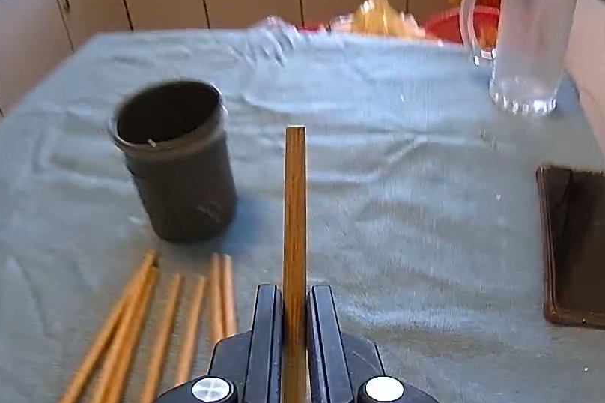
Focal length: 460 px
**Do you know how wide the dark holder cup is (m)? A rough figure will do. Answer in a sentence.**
A gripper closing on the dark holder cup needs an opening of about 0.07 meters.

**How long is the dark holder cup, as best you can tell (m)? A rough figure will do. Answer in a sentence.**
Along its longest axis, the dark holder cup measures 0.12 meters.

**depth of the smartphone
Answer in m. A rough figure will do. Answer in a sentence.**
In this image, the depth of the smartphone is roughly 0.27 meters.

